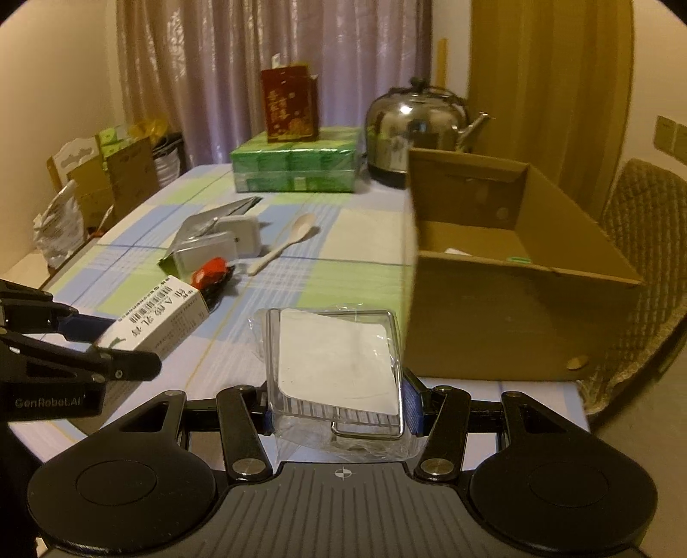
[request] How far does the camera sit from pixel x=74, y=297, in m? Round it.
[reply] 0.38 metres
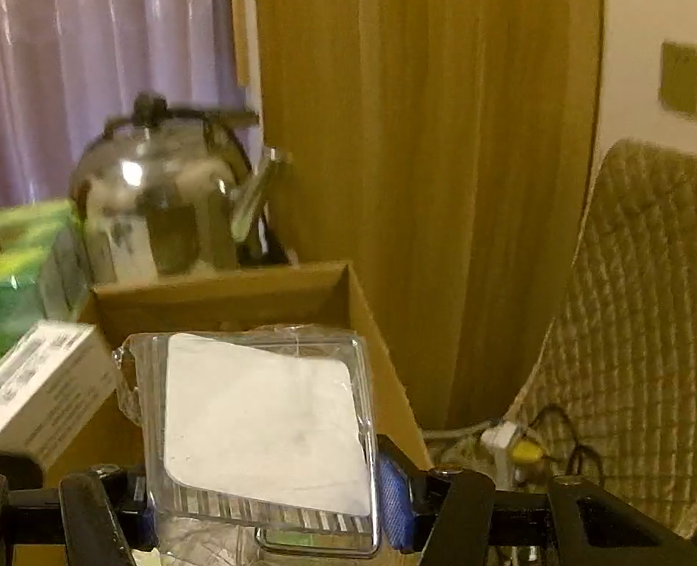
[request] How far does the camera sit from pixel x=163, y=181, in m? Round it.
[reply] 0.55 metres
